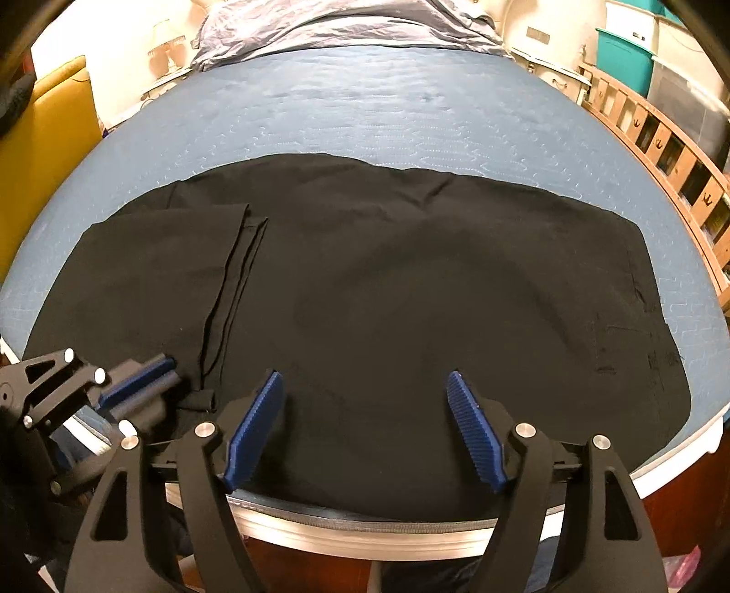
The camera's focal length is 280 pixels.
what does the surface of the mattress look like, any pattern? It has a quilted pattern of wavy stitched lines.
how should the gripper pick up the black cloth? Pinch an edge or fold, lift gently
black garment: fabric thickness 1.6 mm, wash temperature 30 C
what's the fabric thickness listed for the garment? 1.6 mm
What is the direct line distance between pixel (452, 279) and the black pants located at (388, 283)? 3.8 centimeters
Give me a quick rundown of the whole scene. A dark piece of clothing is spread on a bare bed, with its left part folded over. Gripper fingers with blue pads reach in from the bottom edge. Around the bed are a yellow seat, a lamp, a wooden rail and some storage bins, with a crumpled grey cover at the far end.
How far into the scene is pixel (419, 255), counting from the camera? 17.1 centimeters
